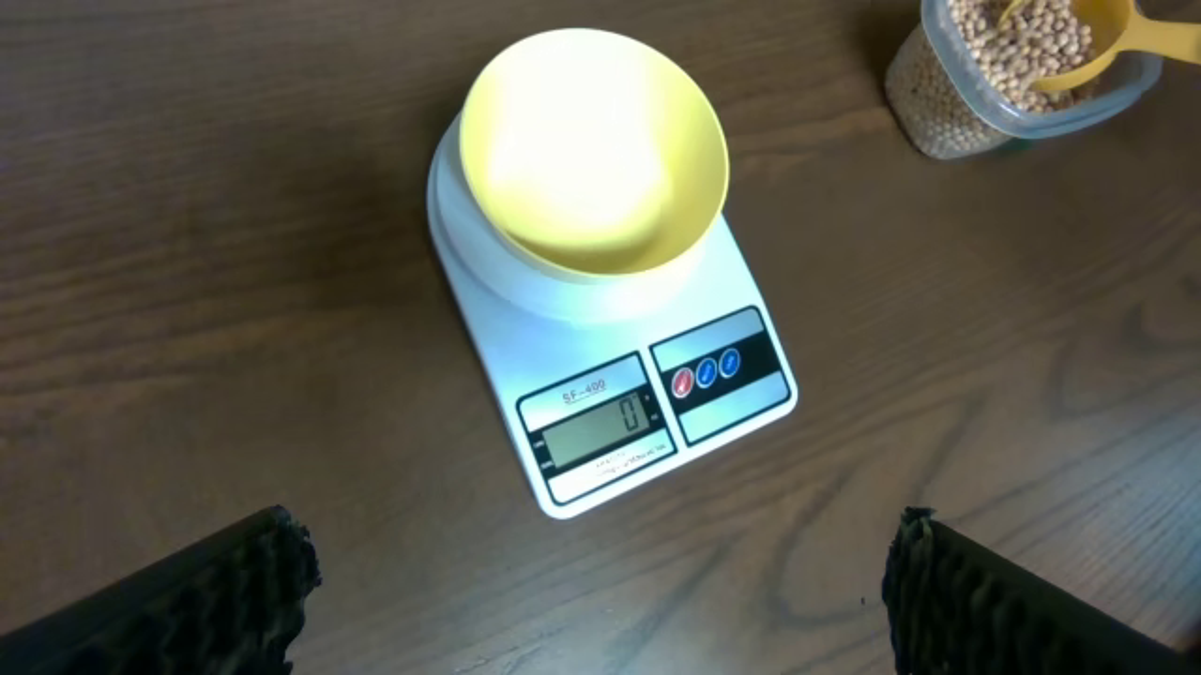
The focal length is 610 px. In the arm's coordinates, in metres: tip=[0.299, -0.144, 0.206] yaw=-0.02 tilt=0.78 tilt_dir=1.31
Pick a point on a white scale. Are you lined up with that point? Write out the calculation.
White scale: at (638, 404)
Spot straight below the gripper: (501, 533)
Gap right in the image ≈ 0.063 m
Gap up in the image ≈ 0.062 m
Image right, in the arm's axes = (cos(yaw), sin(yaw)) = (cos(-0.02), sin(-0.02)) = (1.000, -0.020)
Image up, in the arm's axes = (-sin(yaw), cos(yaw)) = (0.020, 1.000)
Move = gap right × image right + gap up × image up = 0.063 × (1.000, -0.020) + 0.062 × (0.020, 1.000) = (0.064, 0.061) m
New position = tip + move = (0.299, -0.144) + (0.064, 0.061) = (0.363, -0.083) m
Length of the move = √(0.064² + 0.061²) = 0.088 m
Lined up (within 0.02 m)? 0.088 ≥ 0.02, so no
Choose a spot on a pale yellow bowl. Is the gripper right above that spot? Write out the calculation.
Pale yellow bowl: at (593, 149)
Spot straight below the gripper: (501, 533)
Gap right in the image ≈ 0.031 m
Gap up in the image ≈ 0.184 m
Image right, in the arm's axes = (cos(yaw), sin(yaw)) = (cos(-0.02), sin(-0.02)) = (1.000, -0.020)
Image up, in the arm's axes = (-sin(yaw), cos(yaw)) = (0.020, 1.000)
Move = gap right × image right + gap up × image up = 0.031 × (1.000, -0.020) + 0.184 × (0.020, 1.000) = (0.035, 0.183) m
New position = tip + move = (0.299, -0.144) + (0.035, 0.183) = (0.334, 0.039) m
Length of the move = √(0.035² + 0.183²) = 0.186 m
Lined up (within 0.02 m)? 0.186 ≥ 0.02, so no
